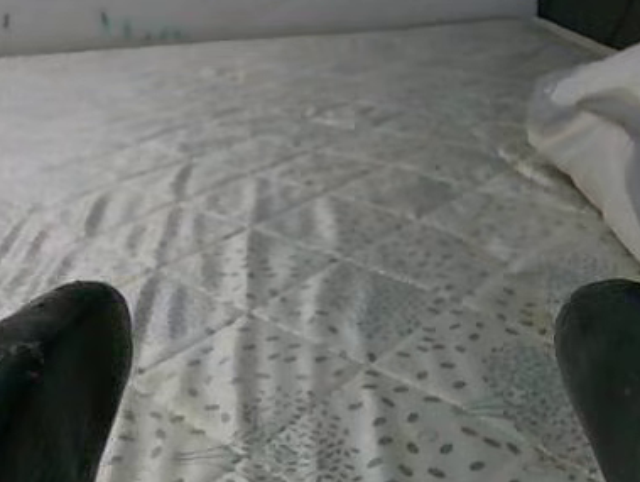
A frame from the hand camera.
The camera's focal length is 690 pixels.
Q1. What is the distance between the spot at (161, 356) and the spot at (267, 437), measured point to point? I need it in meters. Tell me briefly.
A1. ~0.101 m

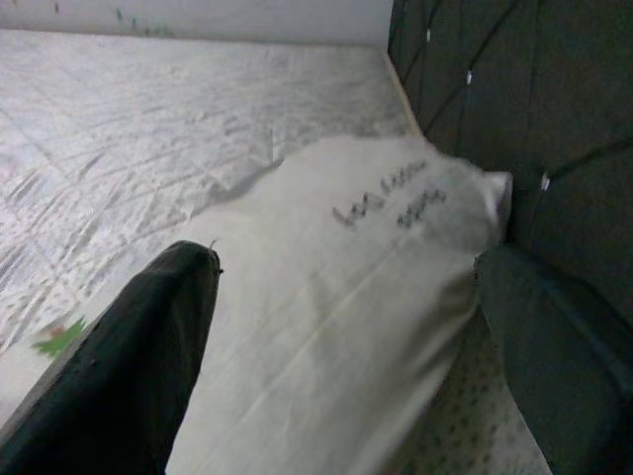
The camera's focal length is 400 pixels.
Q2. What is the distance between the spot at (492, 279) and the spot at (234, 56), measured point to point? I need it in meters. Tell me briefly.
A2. ~1.184 m

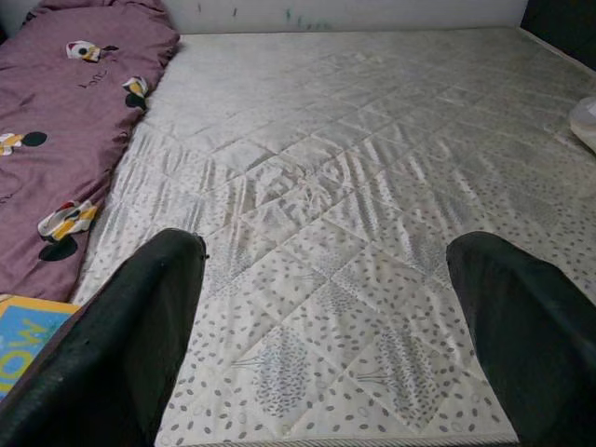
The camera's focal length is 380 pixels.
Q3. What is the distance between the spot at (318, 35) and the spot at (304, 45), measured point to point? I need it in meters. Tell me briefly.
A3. ~0.096 m

